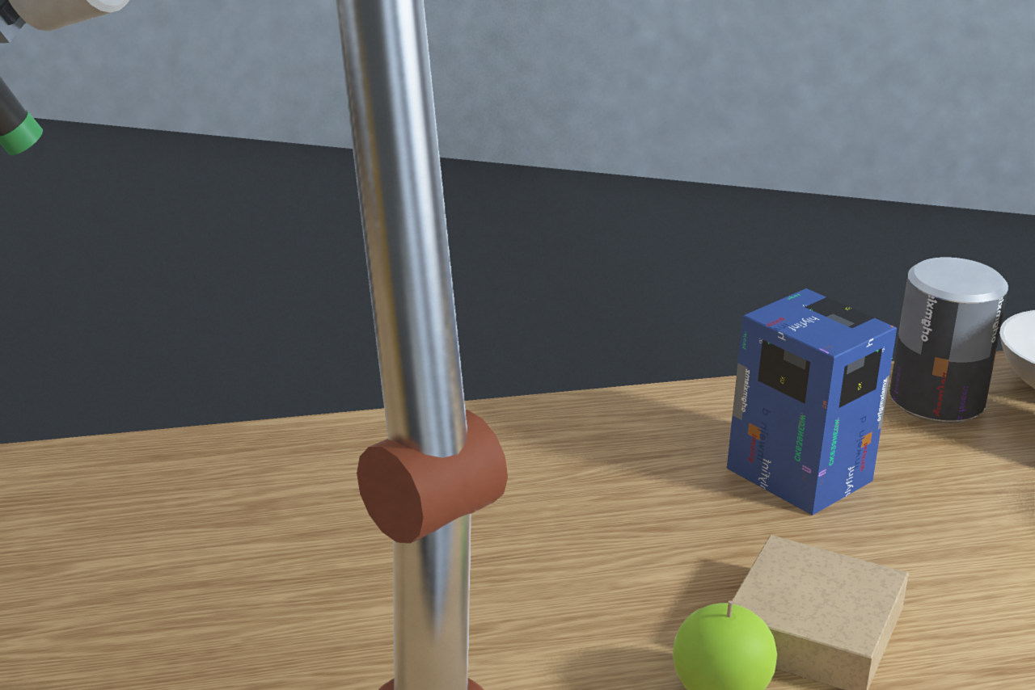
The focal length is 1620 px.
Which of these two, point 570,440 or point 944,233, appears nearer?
point 570,440

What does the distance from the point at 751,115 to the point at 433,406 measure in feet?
10.278

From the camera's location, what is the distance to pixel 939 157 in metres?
3.773

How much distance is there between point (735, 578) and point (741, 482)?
0.384ft

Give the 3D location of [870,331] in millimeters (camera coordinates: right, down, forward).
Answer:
(240, -9, 1103)

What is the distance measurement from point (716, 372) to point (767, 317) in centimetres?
196.1

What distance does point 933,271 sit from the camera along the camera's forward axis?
123.0cm

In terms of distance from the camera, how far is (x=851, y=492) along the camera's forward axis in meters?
1.153

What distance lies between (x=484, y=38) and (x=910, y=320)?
2737 millimetres

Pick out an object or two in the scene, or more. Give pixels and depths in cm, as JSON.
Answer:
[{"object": "can", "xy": [948, 339], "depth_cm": 121.0}]

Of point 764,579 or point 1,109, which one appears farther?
point 1,109

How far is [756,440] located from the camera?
1.146m

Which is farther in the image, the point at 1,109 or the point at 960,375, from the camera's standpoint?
the point at 960,375

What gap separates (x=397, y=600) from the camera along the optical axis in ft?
2.771

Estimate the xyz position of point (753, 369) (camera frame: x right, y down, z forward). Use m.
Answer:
(0.164, 0.017, 1.128)

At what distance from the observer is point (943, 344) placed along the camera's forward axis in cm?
121.3

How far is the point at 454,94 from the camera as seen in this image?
12.871 feet

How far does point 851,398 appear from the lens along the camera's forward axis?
1104 millimetres
